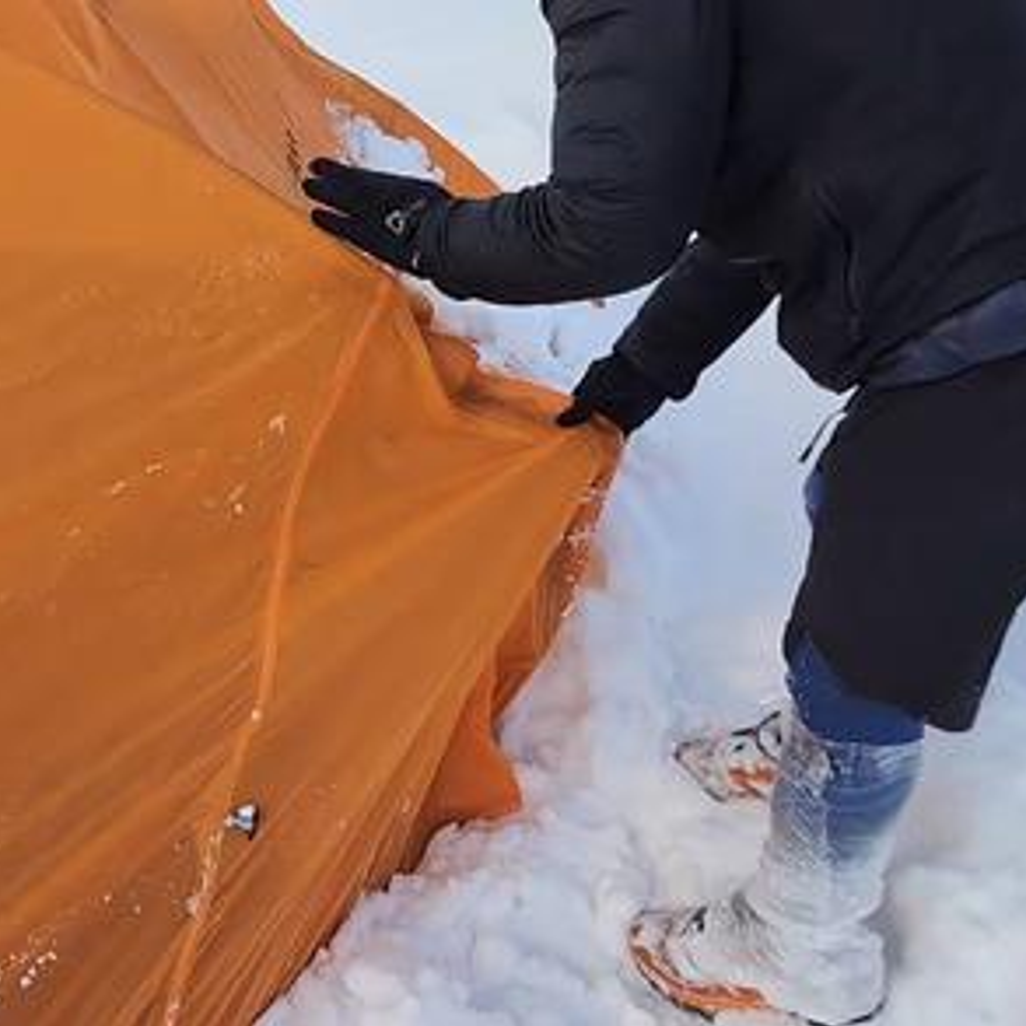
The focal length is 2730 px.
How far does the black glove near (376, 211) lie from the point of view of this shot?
12.3 feet

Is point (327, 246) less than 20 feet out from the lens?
Yes

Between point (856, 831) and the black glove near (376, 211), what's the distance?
3.6 feet

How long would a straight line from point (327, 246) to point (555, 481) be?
1.7 feet

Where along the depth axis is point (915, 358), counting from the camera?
11.5 feet

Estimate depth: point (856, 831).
12.5 feet

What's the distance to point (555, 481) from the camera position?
13.0 feet

